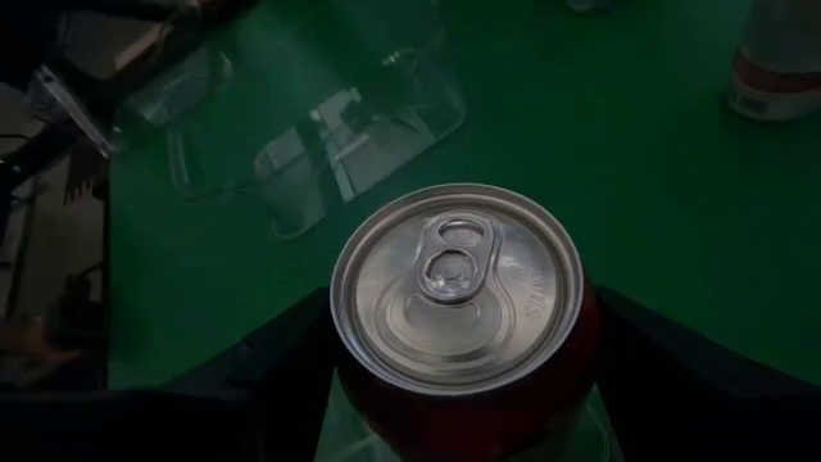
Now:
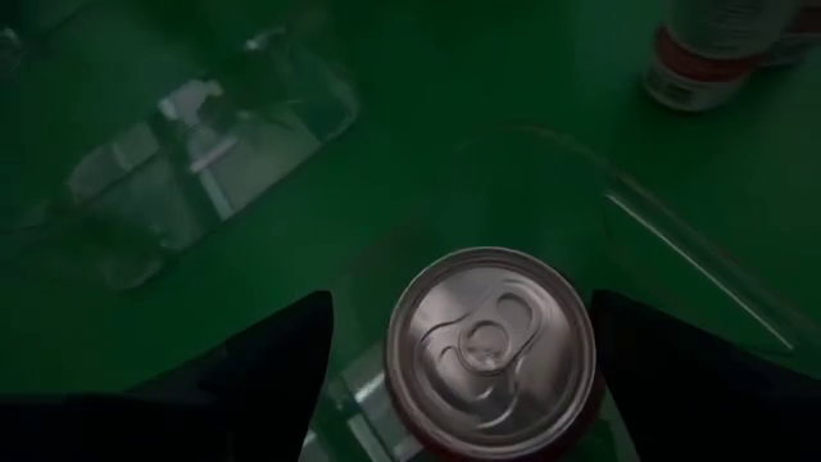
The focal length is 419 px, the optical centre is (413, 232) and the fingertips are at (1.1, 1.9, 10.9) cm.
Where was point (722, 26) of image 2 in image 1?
[795, 43]
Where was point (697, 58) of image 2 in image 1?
[769, 74]
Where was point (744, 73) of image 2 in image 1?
[815, 88]
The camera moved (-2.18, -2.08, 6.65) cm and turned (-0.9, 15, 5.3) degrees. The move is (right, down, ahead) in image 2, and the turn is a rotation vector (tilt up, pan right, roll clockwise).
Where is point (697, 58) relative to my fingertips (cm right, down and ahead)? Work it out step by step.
In image 1: (769, 74)
Lens distortion: small
Without the rotation = (769, 74) rotated by (0.9, -15, -5.3) degrees = (600, 69)
Disparity in x = 600 - 697 = -97 px
Pixels from centre = 600 - 413 = 187 px
Depth = (focal length · move right - pixels from centre · move ahead) / disparity = (419 · (-2.18) - 187 · 6.65) / (-97) = (-913.42 - 1243.55) / (-97) = -2156.97 / (-97) = 22.2 cm
Right of the camera ≈ 15.3 cm
Down from the camera ≈ -9.4 cm
Offset = (right, down, depth) - fingertips = (15.3, -9.4, 22.2) - (1.1, 1.9, 10.9) = (14.2, -11.3, 11.3) cm
Would the fingertips close on that exact spot? no
